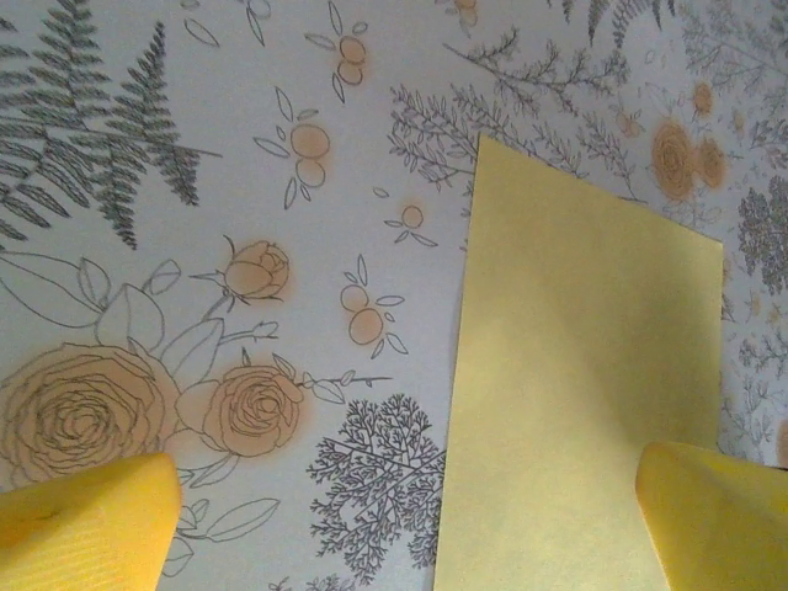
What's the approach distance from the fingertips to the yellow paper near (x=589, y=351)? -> Approx. 116 mm.
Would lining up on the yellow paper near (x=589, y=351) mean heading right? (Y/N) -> Y.
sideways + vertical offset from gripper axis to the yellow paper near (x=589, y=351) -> Right by 85 mm, down by 46 mm.
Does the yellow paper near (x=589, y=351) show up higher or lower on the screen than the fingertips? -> Higher.
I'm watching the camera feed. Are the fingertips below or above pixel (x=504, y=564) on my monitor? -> Above.
